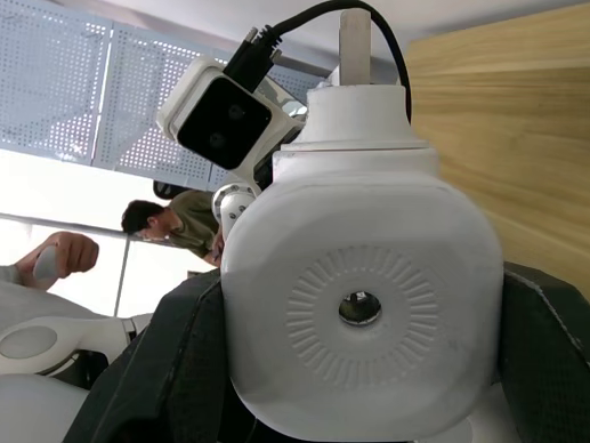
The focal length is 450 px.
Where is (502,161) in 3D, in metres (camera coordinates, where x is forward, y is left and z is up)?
(0.463, -0.223, 0.064)

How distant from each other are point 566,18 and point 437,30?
242 mm

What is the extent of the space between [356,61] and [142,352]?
2.95 inches

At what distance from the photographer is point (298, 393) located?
9.2cm

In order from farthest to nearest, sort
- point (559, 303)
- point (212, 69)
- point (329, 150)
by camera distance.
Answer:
point (212, 69) → point (329, 150) → point (559, 303)

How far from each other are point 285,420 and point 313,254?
3.7cm

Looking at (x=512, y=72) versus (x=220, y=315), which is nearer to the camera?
(x=220, y=315)

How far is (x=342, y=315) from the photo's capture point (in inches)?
3.59

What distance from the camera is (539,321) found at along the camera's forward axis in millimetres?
72

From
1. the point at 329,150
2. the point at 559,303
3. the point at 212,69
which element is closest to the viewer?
the point at 559,303

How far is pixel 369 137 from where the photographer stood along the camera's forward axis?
9.1cm

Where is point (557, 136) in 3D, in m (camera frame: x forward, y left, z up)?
(0.395, -0.243, 0.079)

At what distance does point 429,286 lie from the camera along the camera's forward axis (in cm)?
8.4

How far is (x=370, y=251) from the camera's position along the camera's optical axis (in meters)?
0.084

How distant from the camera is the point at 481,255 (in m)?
0.082

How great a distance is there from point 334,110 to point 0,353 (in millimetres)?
320

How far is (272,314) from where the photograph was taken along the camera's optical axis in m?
0.088

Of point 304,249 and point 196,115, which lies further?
point 196,115

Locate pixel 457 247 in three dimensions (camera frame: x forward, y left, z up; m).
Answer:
(0.082, -0.031, -0.005)

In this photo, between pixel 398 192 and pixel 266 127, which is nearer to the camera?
pixel 398 192

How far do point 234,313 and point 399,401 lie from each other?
39 mm

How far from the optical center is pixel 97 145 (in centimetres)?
143.8
